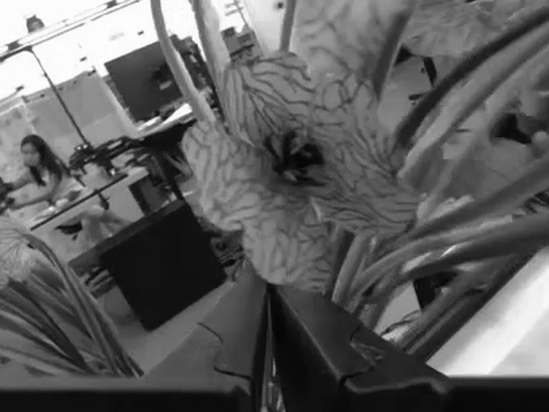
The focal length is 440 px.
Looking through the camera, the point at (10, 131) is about 129 inches away.
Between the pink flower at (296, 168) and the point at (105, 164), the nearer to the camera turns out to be the pink flower at (296, 168).
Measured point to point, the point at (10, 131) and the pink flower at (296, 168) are 152 inches apart.
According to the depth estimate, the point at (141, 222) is 100 inches from the camera.
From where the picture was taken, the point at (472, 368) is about 16 inches away.
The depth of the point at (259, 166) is 3 inches.
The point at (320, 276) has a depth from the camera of 4 inches.
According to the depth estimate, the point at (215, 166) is 3 inches from the camera.
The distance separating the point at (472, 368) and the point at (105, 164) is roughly 112 inches.
